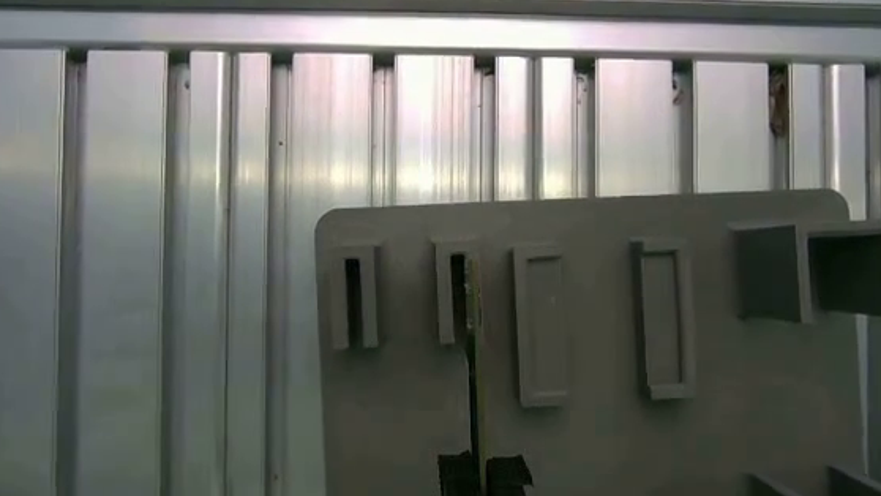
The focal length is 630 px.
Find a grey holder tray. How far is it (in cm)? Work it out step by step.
Pixel: (670, 359)
Edge pixels: (326, 420), (859, 399)
Size in the image = √((859 − 326)² + (420 − 399)²) = 533 px
Physical size ≈ 20.5 cm
Distance from the camera = focal length × physical size ÷ size in the image = 630 × 20.5 ÷ 533 = 24.2 cm
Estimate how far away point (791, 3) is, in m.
0.250
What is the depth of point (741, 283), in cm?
23.6
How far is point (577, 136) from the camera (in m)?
0.247
